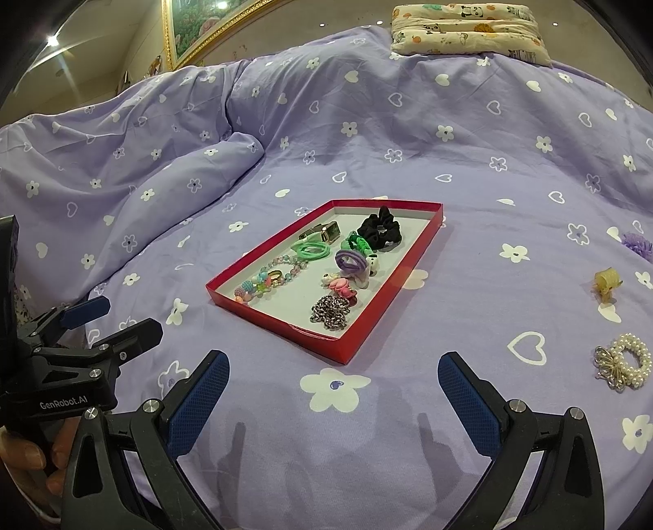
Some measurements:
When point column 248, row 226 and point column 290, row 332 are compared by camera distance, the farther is point column 248, row 226.
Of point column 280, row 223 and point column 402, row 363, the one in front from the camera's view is point column 402, row 363.
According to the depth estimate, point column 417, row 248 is 27.1 cm from the camera.
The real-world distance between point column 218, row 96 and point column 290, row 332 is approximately 102.1 cm.
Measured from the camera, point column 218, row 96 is 72.3 cm away.
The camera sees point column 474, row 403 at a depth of 7.2 cm.
